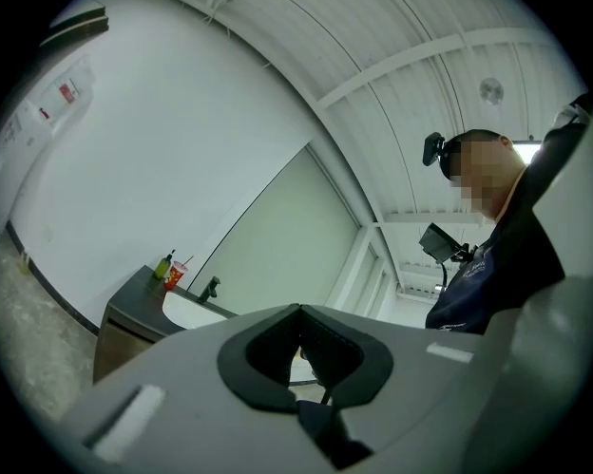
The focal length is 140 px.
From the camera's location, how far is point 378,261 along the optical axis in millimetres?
2749

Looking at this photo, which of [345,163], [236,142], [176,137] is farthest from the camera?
[345,163]

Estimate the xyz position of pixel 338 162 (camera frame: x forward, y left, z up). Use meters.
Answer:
(1.548, -0.498, 0.875)

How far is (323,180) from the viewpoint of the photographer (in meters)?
1.691

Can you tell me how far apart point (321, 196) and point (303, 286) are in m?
1.081

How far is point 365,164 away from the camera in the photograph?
162.3cm

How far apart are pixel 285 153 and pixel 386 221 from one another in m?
1.834

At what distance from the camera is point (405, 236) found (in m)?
2.249

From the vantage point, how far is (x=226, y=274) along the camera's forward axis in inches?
41.86

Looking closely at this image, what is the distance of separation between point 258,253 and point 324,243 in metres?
0.852

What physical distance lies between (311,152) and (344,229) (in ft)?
3.696

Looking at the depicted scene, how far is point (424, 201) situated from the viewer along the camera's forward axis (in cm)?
153.2

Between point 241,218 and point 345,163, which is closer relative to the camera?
point 241,218

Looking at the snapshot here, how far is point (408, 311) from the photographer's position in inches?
132.74

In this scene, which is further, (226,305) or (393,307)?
(393,307)

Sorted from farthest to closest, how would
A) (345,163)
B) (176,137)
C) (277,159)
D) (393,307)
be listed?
(393,307)
(345,163)
(277,159)
(176,137)

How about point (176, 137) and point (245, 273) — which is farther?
point (245, 273)

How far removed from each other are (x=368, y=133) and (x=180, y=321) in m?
2.115

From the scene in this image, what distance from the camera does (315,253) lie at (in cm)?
166.5

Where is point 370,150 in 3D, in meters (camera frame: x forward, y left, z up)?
(1.433, -0.867, 1.018)

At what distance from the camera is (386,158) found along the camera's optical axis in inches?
55.02

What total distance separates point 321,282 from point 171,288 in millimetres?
1547

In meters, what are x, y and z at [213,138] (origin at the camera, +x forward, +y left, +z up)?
(0.811, 0.586, 0.697)
